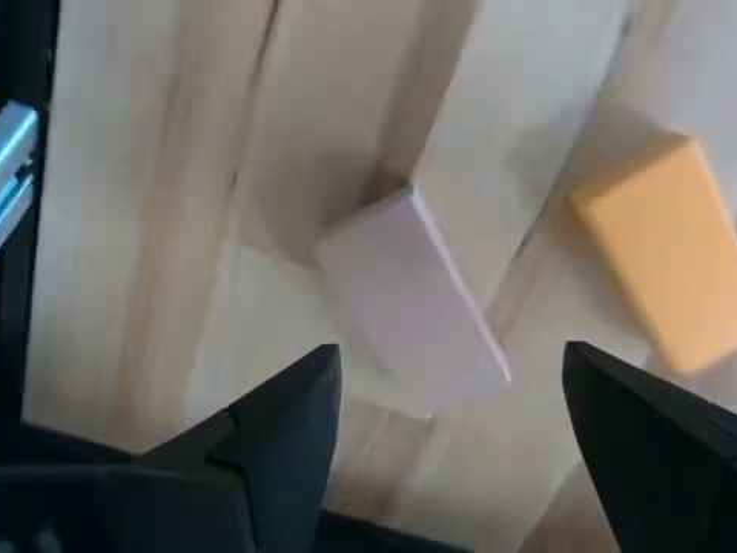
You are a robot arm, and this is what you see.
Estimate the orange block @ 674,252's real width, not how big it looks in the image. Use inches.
Around 1.2 inches.
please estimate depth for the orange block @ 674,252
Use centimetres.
Around 13.2 centimetres.
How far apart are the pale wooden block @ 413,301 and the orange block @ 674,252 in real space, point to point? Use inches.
Around 2.9 inches.
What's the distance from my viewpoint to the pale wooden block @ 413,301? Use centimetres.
Around 14.9 centimetres.
